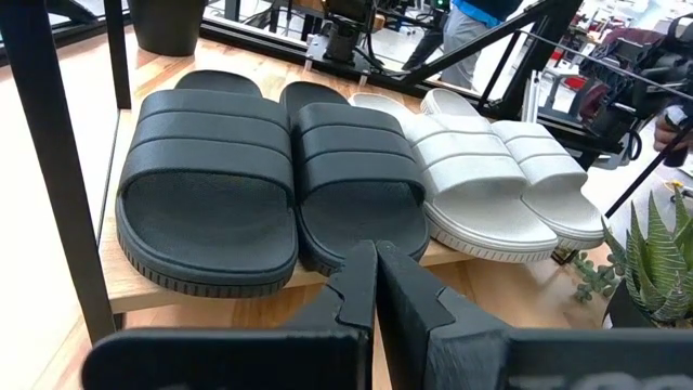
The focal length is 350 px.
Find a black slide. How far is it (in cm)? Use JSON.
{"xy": [208, 237], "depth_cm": 17.4}
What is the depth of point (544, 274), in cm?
34.1
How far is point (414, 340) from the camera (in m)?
0.07
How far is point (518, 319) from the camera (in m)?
0.29
